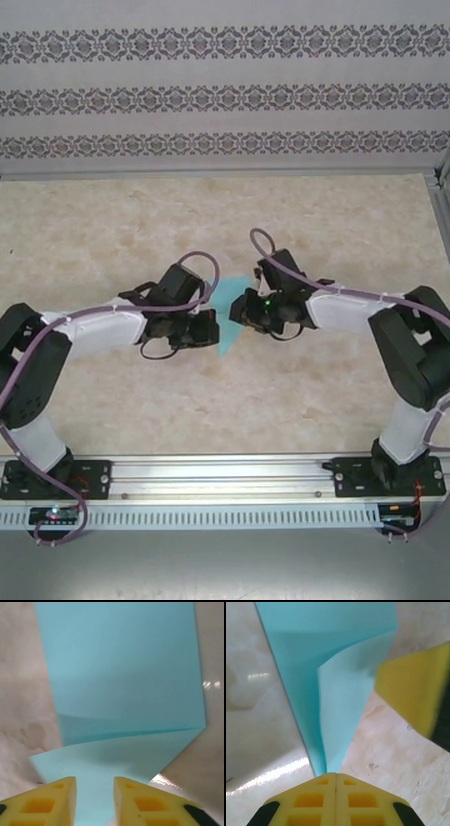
teleop check: sideways distance from claw to the paper located at x=122, y=686?
Answer:
15 mm right
From this vantage point, how far off is the paper located at x=122, y=686?
[a] 51 mm
[b] 102 mm
[c] 26 mm
[d] 202 mm
Answer:
b
